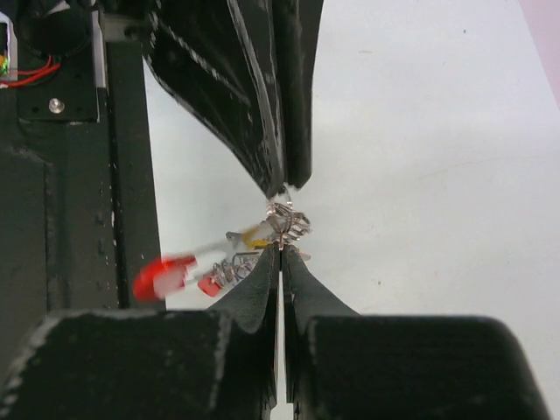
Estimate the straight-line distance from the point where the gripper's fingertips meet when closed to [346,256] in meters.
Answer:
0.280

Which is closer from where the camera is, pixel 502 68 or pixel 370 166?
pixel 370 166

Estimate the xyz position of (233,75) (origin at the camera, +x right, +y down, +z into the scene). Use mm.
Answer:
(-19, -51, 128)

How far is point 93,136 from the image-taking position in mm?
361

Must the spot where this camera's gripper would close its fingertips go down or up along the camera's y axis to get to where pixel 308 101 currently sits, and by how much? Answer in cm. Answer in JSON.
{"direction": "up", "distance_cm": 6.2}

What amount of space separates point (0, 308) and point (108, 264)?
92 millimetres

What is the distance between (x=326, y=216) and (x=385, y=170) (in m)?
0.115

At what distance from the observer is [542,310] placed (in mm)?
485

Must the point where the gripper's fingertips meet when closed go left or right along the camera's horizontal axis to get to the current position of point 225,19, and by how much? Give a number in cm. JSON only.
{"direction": "left", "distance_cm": 1.9}

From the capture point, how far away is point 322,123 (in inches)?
17.88

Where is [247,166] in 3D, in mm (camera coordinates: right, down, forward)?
(-15, -19, 143)

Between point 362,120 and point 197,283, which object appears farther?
point 362,120

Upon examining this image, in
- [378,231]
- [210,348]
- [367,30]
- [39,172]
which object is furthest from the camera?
[367,30]

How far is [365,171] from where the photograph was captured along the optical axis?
45.6cm

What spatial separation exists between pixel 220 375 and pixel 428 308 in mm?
453

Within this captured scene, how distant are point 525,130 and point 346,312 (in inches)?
25.75

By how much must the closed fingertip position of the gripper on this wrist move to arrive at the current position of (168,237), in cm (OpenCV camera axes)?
(-12.2, 1.0, 21.3)

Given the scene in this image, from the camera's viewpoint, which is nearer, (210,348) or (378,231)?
(210,348)

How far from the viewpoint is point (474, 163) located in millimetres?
519

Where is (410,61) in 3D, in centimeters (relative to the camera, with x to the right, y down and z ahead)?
(19.9, -23.7, 53.2)

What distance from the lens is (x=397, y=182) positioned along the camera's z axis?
46.7 cm

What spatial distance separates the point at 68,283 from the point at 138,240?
74 millimetres

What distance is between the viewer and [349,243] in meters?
0.422

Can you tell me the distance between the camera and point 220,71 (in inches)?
5.17

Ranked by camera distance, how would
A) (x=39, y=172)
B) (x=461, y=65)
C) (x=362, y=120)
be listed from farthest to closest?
1. (x=461, y=65)
2. (x=362, y=120)
3. (x=39, y=172)

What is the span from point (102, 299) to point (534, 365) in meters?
0.543

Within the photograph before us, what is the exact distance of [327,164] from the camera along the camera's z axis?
44.1 centimetres
